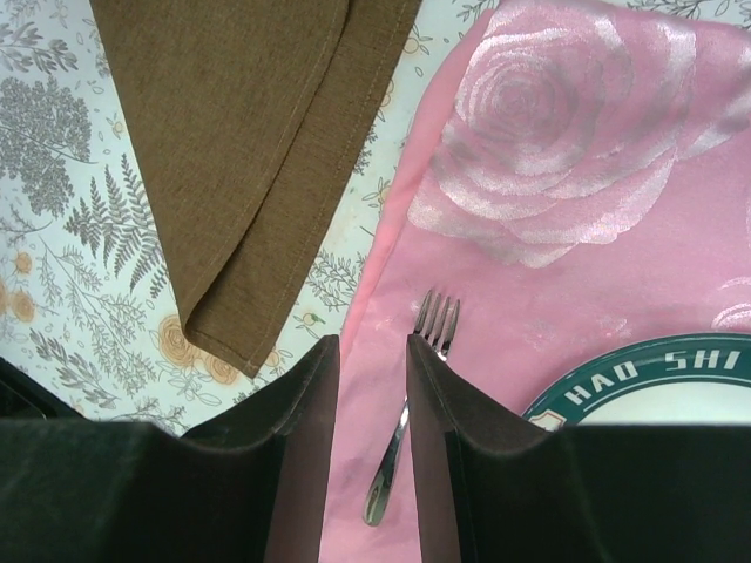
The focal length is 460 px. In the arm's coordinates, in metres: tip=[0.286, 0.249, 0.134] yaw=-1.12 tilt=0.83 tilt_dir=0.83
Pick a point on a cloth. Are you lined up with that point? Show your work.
Cloth: pixel (569, 196)
Spot straight below the gripper: (450, 299)
Error right in the image: about 0.058 m
Error up in the image: about 0.054 m
Image right, in the arm's axes = (cos(yaw), sin(yaw)) = (cos(-1.12), sin(-1.12)) = (0.436, -0.900)
Image up, in the arm's axes = (-sin(yaw), cos(yaw)) = (0.900, 0.436)
Move = error right * image right + error up * image up = 0.058 * (0.436, -0.900) + 0.054 * (0.900, 0.436) = (0.074, -0.029) m
Goal = tip + move = (0.286, 0.249) + (0.074, -0.029) = (0.360, 0.220) m
Distance to move = sqrt(0.074^2 + (-0.029)^2) = 0.079 m
Lined up (within 0.02 m)? 0.079 >= 0.02, so no
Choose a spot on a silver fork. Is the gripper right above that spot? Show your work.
Silver fork: pixel (431, 327)
Spot straight below the gripper: (450, 299)
Error right in the image: about -0.010 m
Error up in the image: about -0.016 m
Image right, in the arm's axes = (cos(yaw), sin(yaw)) = (cos(-1.12), sin(-1.12)) = (0.436, -0.900)
Image up, in the arm's axes = (-sin(yaw), cos(yaw)) = (0.900, 0.436)
Move = error right * image right + error up * image up = -0.010 * (0.436, -0.900) + (-0.016) * (0.900, 0.436) = (-0.019, 0.002) m
Goal = tip + move = (0.286, 0.249) + (-0.019, 0.002) = (0.267, 0.251) m
Distance to move = sqrt((-0.019)^2 + 0.002^2) = 0.019 m
Lined up (within 0.02 m)? 0.019 < 0.02, so yes
